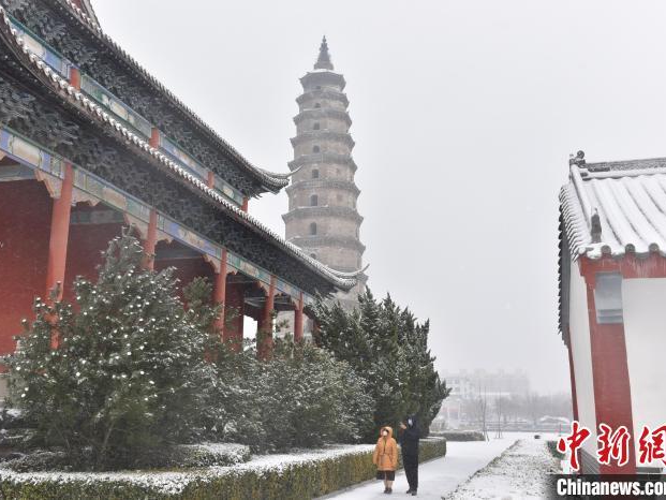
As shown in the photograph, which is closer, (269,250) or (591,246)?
(591,246)

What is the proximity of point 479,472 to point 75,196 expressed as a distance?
408 inches

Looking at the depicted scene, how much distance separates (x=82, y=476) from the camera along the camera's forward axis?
6949 mm

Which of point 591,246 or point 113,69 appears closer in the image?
point 591,246

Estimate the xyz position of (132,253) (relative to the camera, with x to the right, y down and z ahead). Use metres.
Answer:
(-2.67, 0.05, 8.60)

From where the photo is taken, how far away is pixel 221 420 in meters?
10.5

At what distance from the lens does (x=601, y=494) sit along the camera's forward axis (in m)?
6.93

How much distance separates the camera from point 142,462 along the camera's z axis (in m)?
8.28

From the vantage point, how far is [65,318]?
8029mm

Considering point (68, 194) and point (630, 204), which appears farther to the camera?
point (68, 194)

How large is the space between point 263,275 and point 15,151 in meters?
11.1

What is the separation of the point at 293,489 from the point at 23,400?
411 cm

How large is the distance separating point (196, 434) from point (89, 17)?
11.7 m

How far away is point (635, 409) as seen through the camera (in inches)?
281

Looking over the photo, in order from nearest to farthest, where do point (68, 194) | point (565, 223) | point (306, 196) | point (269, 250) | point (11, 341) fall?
1. point (565, 223)
2. point (68, 194)
3. point (11, 341)
4. point (269, 250)
5. point (306, 196)

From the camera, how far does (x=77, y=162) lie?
1161cm

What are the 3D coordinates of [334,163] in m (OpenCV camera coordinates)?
(0.07, -5.96, 44.92)

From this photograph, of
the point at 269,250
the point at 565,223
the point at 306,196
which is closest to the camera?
the point at 565,223

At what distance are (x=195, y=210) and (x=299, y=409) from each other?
579 centimetres

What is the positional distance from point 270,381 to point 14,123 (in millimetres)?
6341

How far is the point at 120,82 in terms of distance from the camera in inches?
661

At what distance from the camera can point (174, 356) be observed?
8.12 m

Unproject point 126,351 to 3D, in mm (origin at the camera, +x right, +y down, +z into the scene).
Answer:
(-2449, 1199, 7642)
